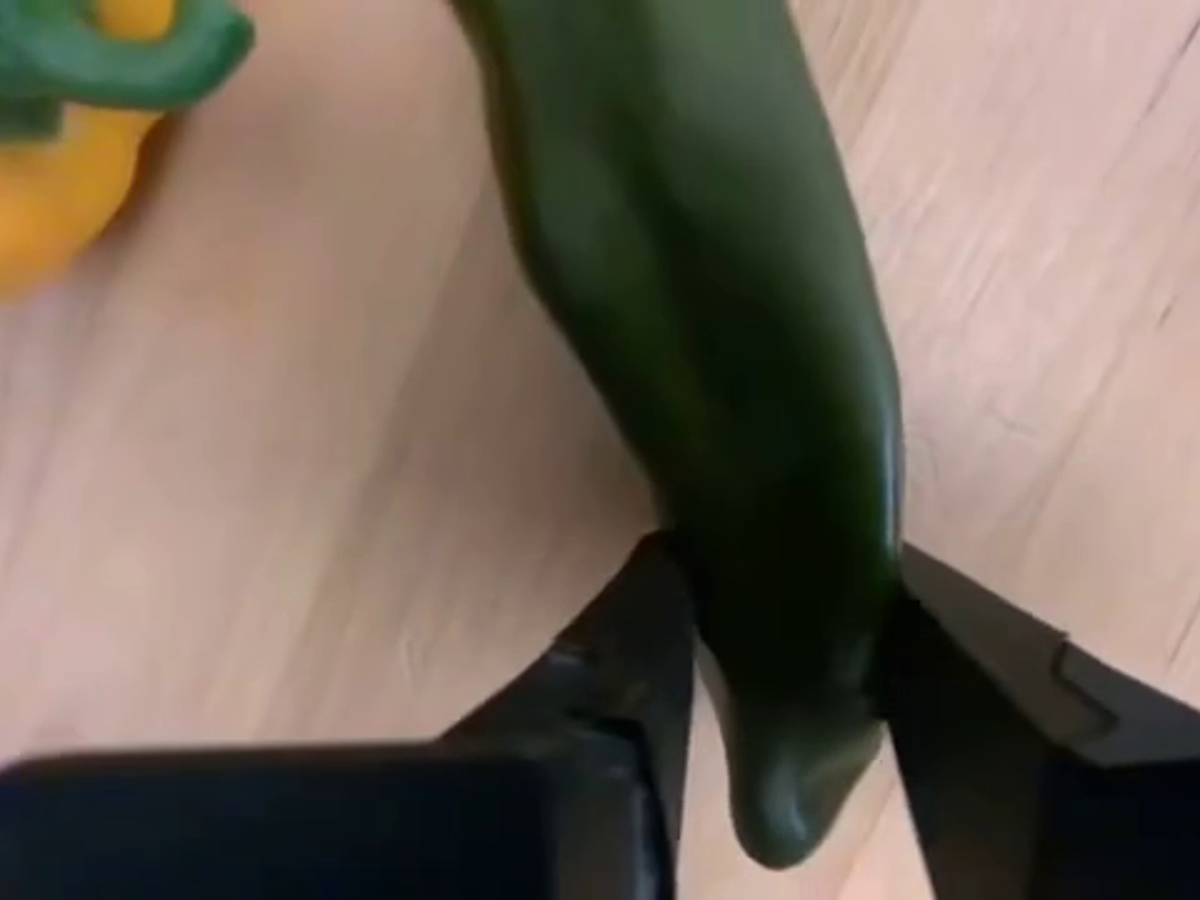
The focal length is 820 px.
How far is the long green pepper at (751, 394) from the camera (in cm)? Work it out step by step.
True size ≈ 3.1 cm
Edge pixels: (624, 433), (890, 353)
Apparent size = √((890 - 624)² + (433 - 353)²) = 278 px
Depth = focal length · true size / apparent size = 820 · 3.1 / 278 = 9.1 cm
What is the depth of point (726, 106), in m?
0.08
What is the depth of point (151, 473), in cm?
12.1
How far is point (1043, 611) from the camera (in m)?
0.12
